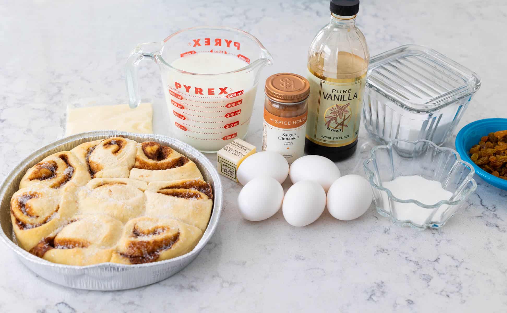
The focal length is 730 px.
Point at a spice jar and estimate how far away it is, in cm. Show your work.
Pixel: (285, 114)
Edges: (287, 73), (289, 164)
Size in the image = √((289 - 287)² + (164 - 73)²) = 91 px
Real size ≈ 9.6 cm
Distance = focal length · real size / size in the image = 730 · 9.6 / 91 = 77.0 cm
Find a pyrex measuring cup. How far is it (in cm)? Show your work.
Pixel: (204, 93)
Edges: (141, 43), (250, 115)
Size in the image = √((250 - 141)² + (115 - 43)²) = 131 px
Real size ≈ 14.8 cm
Distance = focal length · real size / size in the image = 730 · 14.8 / 131 = 82.5 cm
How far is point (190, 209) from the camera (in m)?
0.715
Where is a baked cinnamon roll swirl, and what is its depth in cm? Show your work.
Pixel: (81, 241)
Edges: (30, 252), (121, 230)
Size in the image = √((121 - 30)² + (252 - 230)²) = 94 px
Real size ≈ 8.7 cm
Distance = focal length · real size / size in the image = 730 · 8.7 / 94 = 67.6 cm
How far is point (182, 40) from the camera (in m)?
0.858
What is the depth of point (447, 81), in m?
0.848
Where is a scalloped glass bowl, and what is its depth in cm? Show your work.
Pixel: (423, 167)
Edges: (364, 169), (473, 192)
Size in the image = √((473 - 364)² + (192 - 169)²) = 111 px
Real size ≈ 12.0 cm
Distance = focal length · real size / size in the image = 730 · 12.0 / 111 = 78.9 cm
